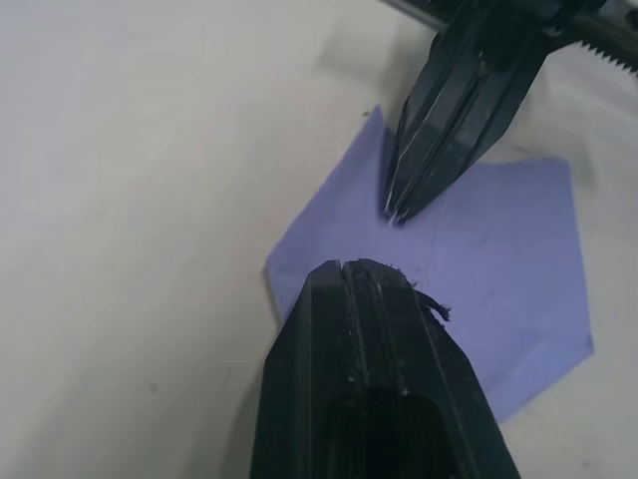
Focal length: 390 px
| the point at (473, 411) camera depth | 5.7 cm |
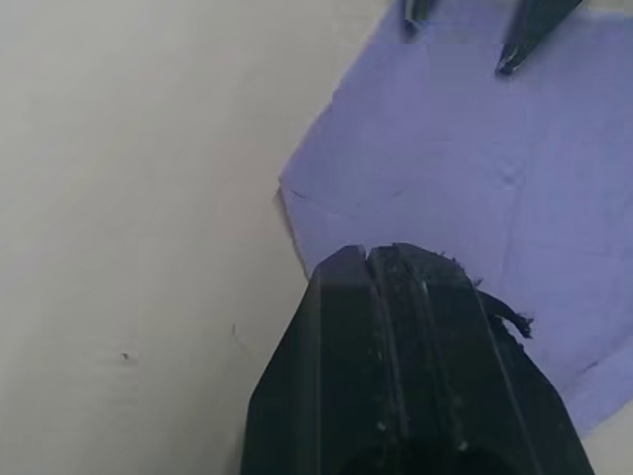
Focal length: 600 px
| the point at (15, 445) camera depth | 8.7 cm |
